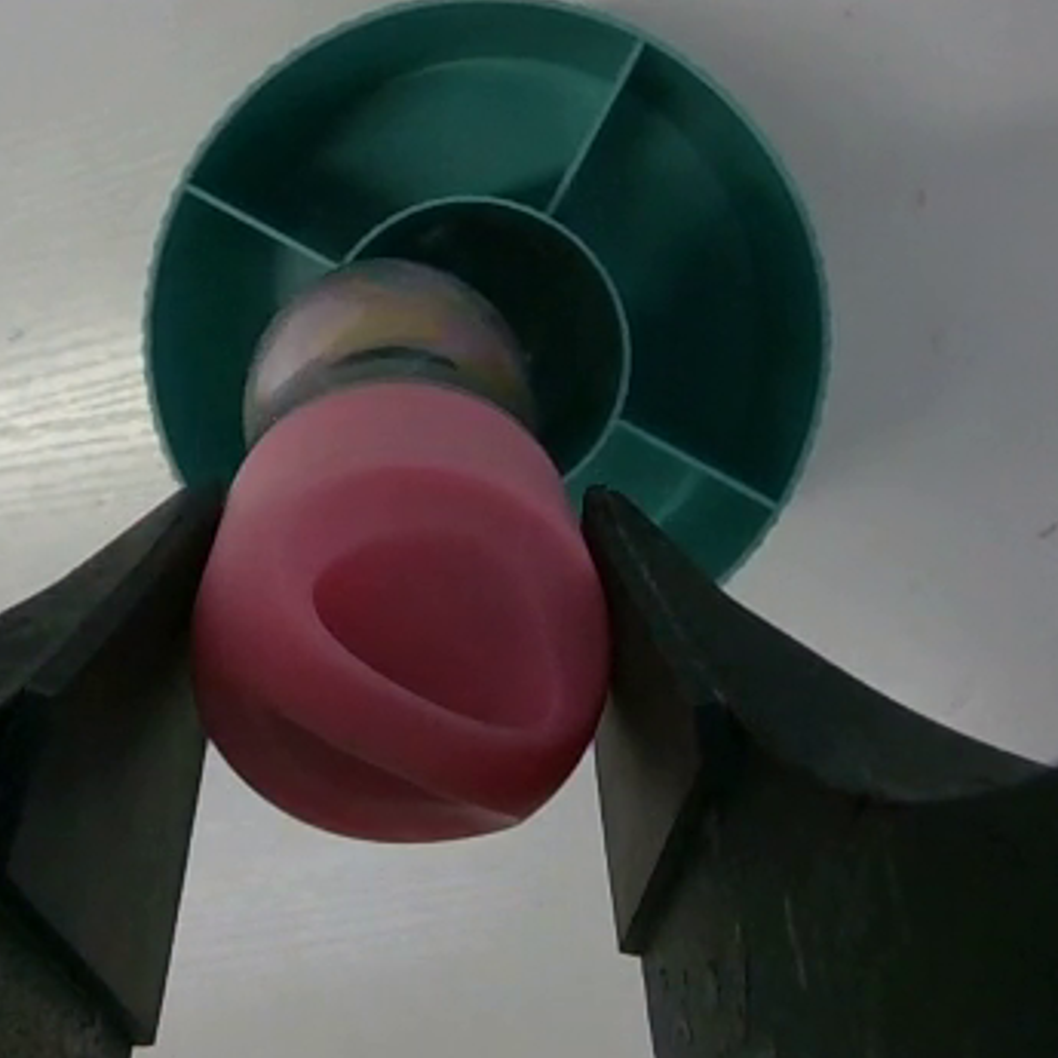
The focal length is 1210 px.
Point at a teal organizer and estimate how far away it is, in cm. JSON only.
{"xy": [529, 148], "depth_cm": 29.2}
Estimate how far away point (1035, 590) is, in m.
0.348
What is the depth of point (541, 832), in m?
0.367
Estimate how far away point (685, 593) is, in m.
0.108
